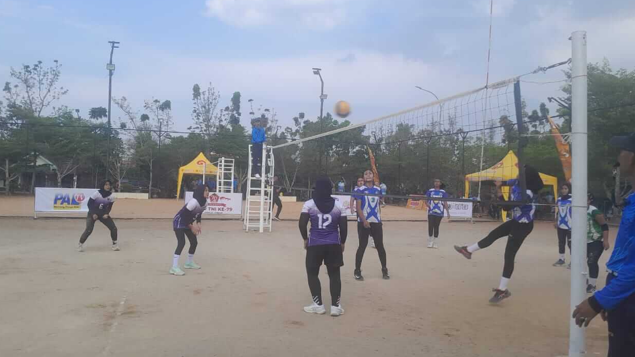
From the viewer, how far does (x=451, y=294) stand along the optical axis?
21.2 ft

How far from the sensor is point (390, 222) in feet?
59.2

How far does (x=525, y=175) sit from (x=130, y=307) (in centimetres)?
490

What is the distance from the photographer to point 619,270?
2.37 m

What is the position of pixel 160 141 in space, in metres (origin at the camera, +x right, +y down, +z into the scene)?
(-8.92, -2.11, 24.66)

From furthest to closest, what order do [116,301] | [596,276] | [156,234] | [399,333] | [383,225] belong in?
[383,225]
[156,234]
[596,276]
[116,301]
[399,333]

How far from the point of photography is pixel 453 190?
8.41 metres

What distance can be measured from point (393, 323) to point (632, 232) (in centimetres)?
314

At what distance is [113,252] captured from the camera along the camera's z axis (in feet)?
30.1

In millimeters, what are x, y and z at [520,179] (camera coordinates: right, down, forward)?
(2088, 8, 4474)

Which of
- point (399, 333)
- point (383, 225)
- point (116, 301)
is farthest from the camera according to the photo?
point (383, 225)

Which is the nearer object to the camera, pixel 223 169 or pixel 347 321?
pixel 347 321

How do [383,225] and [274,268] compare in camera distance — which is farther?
[383,225]

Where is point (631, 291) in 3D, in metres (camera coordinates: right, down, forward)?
(1.64, 0.59, 2.28)

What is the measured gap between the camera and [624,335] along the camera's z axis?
234cm

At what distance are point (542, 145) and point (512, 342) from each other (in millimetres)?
2620

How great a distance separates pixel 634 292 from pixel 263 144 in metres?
11.4

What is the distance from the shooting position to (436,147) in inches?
289

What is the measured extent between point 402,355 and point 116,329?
9.61ft

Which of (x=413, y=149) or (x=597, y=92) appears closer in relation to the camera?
(x=413, y=149)

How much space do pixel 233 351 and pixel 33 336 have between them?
2002mm

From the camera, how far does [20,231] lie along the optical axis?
12.2 metres

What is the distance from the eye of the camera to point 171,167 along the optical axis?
2835 cm
